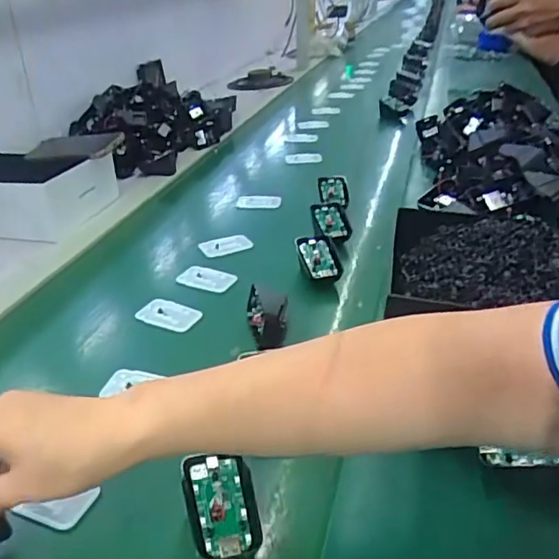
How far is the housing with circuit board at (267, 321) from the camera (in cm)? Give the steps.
Edge pixels: (258, 292), (256, 348)
Actual size ≈ 5.8 cm
Size in the image = sqrt((258 - 256)^2 + (348 - 292)^2) = 56 px
Focal length ≈ 550 px
Distance = focal length * actual size / size in the image = 550 * 5.8 / 56 = 57.0 cm
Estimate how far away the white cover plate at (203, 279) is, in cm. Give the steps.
Edge pixels: (181, 273), (233, 285)
Actual size ≈ 6.5 cm
Size in the image = sqrt((233 - 181)^2 + (285 - 273)^2) = 53 px
Distance = focal length * actual size / size in the image = 550 * 6.5 / 53 = 67.5 cm
